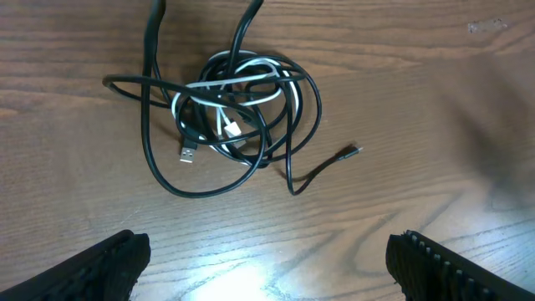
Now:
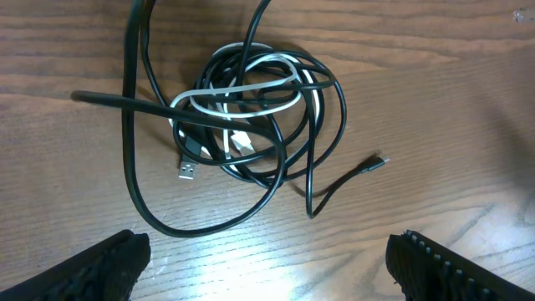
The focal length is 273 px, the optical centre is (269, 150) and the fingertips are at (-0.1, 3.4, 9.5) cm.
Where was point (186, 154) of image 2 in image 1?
[186, 137]
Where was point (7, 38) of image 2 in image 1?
[42, 49]
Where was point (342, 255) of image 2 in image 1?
[325, 234]
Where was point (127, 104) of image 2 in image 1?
[145, 80]
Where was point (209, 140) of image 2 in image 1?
[206, 127]
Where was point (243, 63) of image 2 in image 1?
[232, 65]
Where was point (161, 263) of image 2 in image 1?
[164, 236]
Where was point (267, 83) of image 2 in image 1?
[252, 76]
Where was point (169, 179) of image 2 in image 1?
[172, 163]
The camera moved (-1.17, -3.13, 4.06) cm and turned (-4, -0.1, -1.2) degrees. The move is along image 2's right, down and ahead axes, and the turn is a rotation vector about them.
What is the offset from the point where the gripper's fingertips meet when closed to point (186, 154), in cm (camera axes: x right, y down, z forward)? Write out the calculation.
In image 1: (186, 137)
Lens distortion: small
Corrected for the turn = (186, 137) rotated by (4, 0.1, 1.2) degrees = (187, 116)
Disparity in y = 116 − 154 = -38 px
Pixels from centre = 116 − 150 = -34 px
Depth = (focal length × move down − pixels from centre × move ahead) / disparity = (273 × (-3.13) − (-34) × 4.06) / (-38) = (-854.49 − (-138.04)) / (-38) = -716.45 / (-38) = 18.9 cm
Right of the camera = (x − centre x) × depth / focal length = (186 − 269) × 18.9 / 273 = -5.7 cm
Down from the camera = (y − centre y) × depth / focal length = (154 − 150) × 18.9 / 273 = 0.3 cm
From the fingertips = (right, down, depth) − fingertips = (-5.7, 0.3, 18.9) − (-0.1, 3.4, 9.5) = (-5.6, -3.1, 9.4) cm
Would closing now pinch that exact spot? no
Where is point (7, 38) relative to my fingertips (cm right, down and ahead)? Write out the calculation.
In image 1: (42, 49)
Lens distortion: small
Corrected for the turn = (42, 49) rotated by (4, 0.1, 1.2) degrees = (39, 22)
Disparity in x = 39 − 7 = 32 px
Pixels from centre = 39 − 269 = -230 px
Depth = (focal length × move right − pixels from centre × move ahead) / disparity = (273 × (-1.17) − (-230) × 4.06) / 32 = (-319.41 − (-933.8)) / 32 = 614.39 / 32 = 19.2 cm
Right of the camera ≈ -18.7 cm
Down from the camera ≈ -8.0 cm
From the fingertips = (right, down, depth) − fingertips = (-18.7, -8.0, 19.2) − (-0.1, 3.4, 9.5) = (-18.6, -11.4, 9.7) cm
Would closing now pinch that exact spot? no
